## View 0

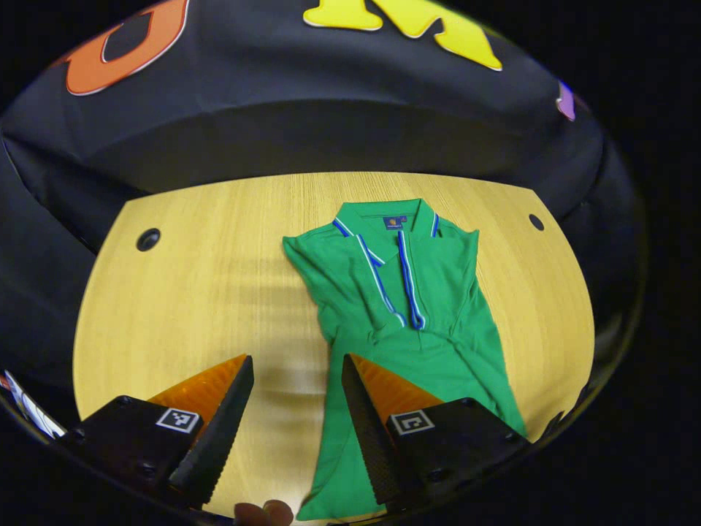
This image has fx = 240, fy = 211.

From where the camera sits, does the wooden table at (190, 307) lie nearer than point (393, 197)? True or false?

True.

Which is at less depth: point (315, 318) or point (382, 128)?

The nearer one is point (315, 318).

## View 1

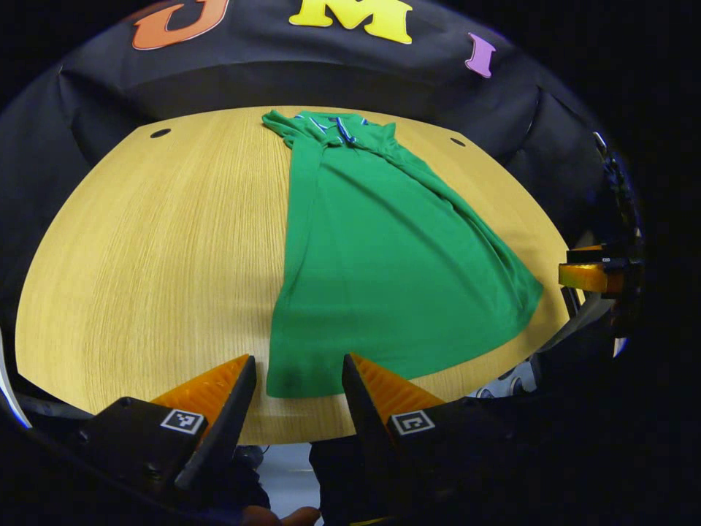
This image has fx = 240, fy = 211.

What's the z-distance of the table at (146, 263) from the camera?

Its depth is about 164 mm.

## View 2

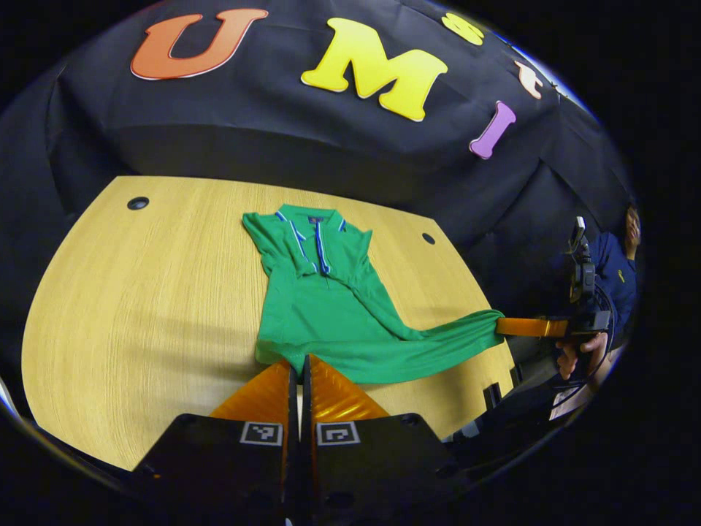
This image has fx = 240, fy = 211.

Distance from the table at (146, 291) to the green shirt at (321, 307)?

About 291 mm.

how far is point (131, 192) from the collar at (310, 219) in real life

It's about 478 mm.

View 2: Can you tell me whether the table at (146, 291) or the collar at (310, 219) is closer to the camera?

It's the table.

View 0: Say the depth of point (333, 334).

That's 249 mm.

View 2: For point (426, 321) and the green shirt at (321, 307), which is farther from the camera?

The more distant is point (426, 321).

